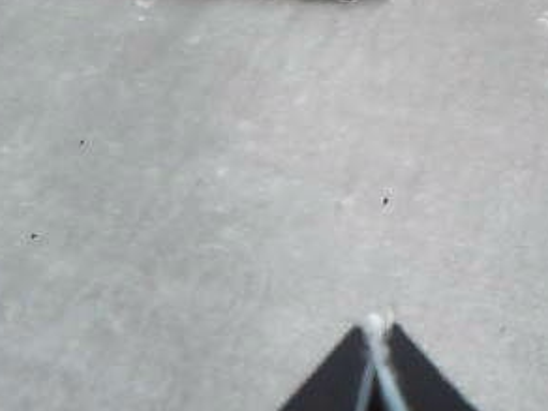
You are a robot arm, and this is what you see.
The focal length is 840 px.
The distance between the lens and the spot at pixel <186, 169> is 20.9in.
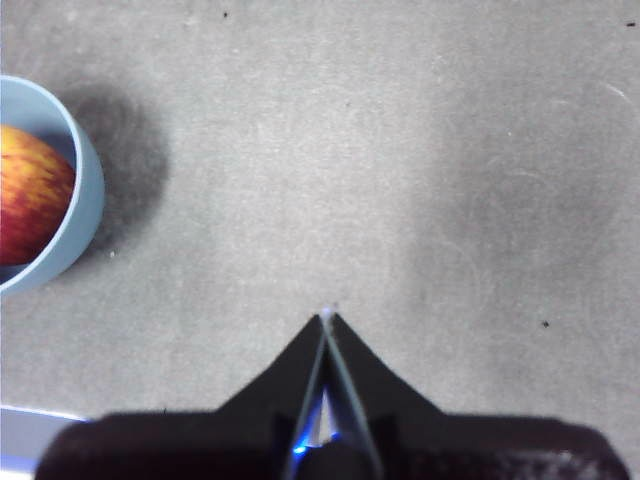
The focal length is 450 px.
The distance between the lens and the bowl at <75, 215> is 8.6in.
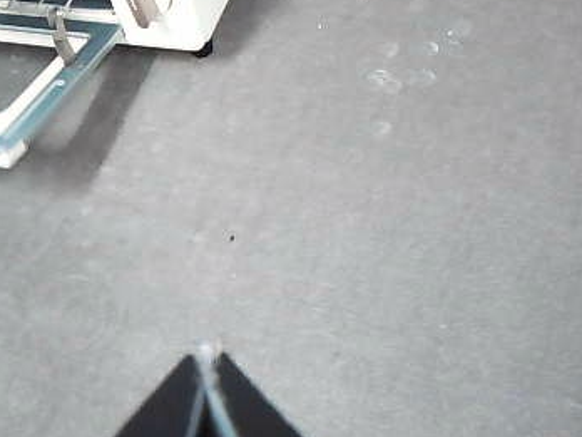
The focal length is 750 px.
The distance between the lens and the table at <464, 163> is 19.3in.
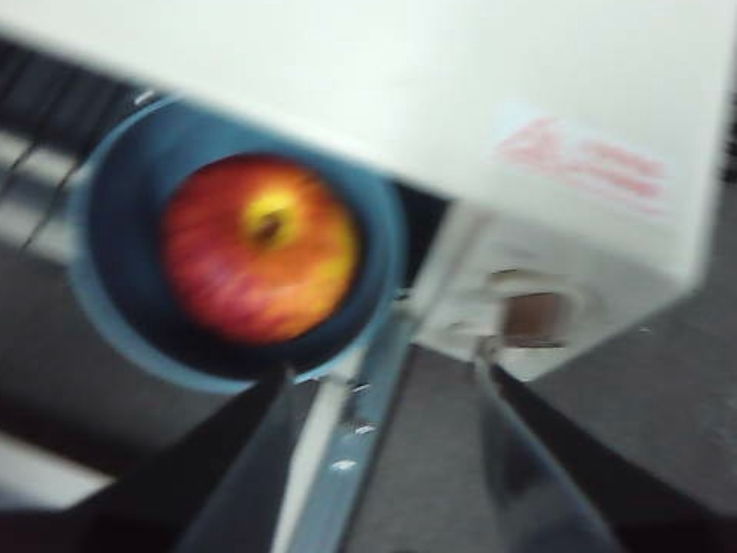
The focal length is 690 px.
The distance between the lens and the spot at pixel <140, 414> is 14.4in.
